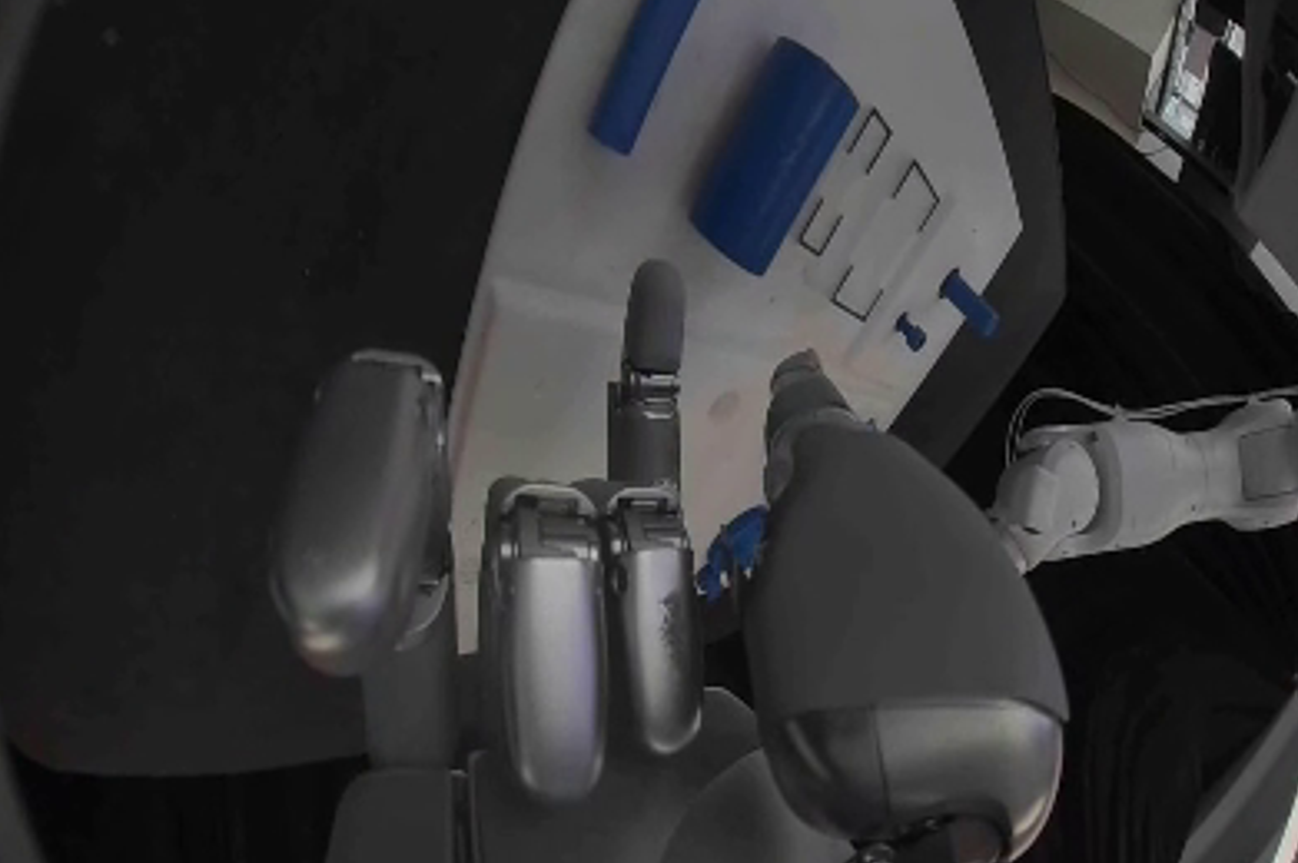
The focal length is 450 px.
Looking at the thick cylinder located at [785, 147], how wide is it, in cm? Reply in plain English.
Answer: The width of the thick cylinder located at [785, 147] is 3.0 cm.
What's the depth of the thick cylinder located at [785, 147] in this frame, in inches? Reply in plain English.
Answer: Looking through the camera, the thick cylinder located at [785, 147] is about 4.9 in away.
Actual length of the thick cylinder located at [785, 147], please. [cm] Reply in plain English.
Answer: The real-world length of the thick cylinder located at [785, 147] comes to approximately 6.0 cm.
